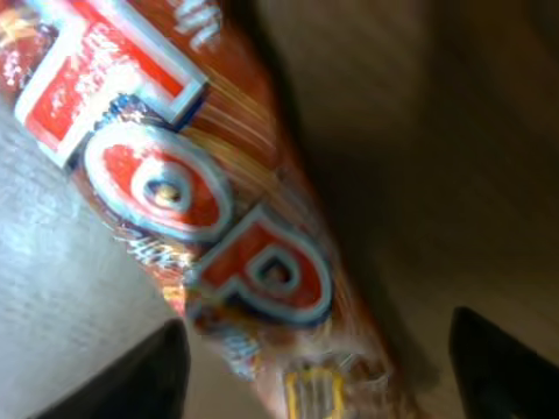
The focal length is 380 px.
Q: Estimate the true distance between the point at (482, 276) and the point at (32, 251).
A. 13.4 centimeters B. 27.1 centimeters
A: A
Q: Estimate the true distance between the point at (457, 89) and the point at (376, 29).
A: 2.7 centimeters
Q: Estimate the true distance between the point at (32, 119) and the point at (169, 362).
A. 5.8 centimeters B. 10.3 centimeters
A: A
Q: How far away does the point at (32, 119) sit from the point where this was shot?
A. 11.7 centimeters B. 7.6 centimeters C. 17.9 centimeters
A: B
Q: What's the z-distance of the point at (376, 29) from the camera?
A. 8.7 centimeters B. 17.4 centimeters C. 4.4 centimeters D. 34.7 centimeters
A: A
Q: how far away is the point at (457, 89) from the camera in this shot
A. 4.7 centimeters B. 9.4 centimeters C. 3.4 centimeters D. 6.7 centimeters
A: B
